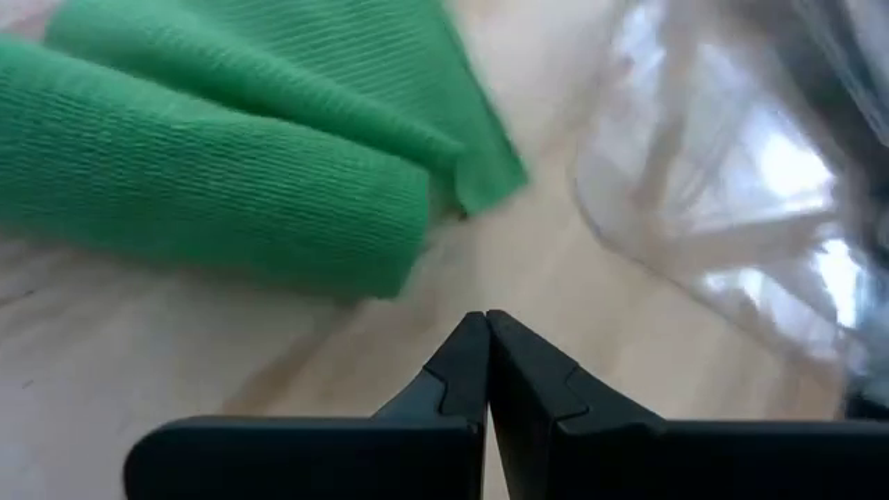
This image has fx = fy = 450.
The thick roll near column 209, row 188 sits 7.7 cm from the gripper's fingertips.
